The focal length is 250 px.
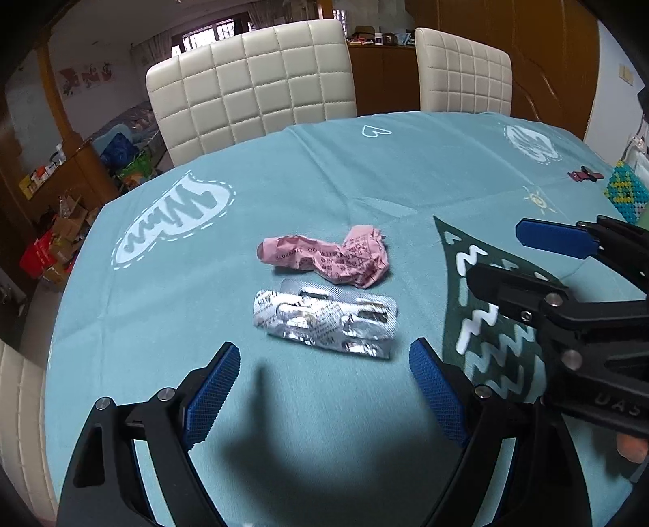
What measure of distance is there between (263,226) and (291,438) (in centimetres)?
16.3

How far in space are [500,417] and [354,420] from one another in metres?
0.08

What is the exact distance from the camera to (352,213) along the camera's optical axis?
204 mm

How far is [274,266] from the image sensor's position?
0.18m

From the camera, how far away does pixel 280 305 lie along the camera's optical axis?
12.9cm

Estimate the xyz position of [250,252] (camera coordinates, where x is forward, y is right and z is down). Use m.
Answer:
(0.189, -0.058, -0.018)

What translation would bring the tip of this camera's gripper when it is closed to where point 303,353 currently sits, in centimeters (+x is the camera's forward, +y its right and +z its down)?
(0.7, -1.2, 1.0)

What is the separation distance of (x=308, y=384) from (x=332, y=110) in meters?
0.49

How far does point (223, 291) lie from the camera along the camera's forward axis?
17.0 cm

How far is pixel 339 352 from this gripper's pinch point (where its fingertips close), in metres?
0.01

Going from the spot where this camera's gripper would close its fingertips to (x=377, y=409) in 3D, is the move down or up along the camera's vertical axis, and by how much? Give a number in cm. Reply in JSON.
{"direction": "down", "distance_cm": 3.5}

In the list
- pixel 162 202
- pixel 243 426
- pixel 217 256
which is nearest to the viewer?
pixel 243 426

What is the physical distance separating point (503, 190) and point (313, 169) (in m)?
0.22

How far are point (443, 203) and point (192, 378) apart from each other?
0.748ft

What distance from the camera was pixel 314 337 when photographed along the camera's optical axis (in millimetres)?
126

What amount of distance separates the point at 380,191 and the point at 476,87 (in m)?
0.65

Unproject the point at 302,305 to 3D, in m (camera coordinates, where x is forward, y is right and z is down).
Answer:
(0.126, -0.011, 0.015)

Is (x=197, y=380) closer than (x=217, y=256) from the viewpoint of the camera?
Yes

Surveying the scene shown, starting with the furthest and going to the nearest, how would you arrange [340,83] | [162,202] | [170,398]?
[340,83] → [162,202] → [170,398]

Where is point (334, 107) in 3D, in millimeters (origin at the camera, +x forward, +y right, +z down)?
(421, 20, -340)

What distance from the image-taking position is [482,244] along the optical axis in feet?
0.56

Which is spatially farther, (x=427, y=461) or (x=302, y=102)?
(x=302, y=102)

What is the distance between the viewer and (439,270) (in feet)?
0.53

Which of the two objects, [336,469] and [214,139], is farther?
[214,139]

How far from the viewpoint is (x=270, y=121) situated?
1.365 ft

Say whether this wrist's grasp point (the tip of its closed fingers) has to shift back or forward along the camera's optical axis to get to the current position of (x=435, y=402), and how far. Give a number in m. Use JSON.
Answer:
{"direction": "back", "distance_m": 0.048}

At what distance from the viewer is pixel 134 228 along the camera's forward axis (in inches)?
9.46
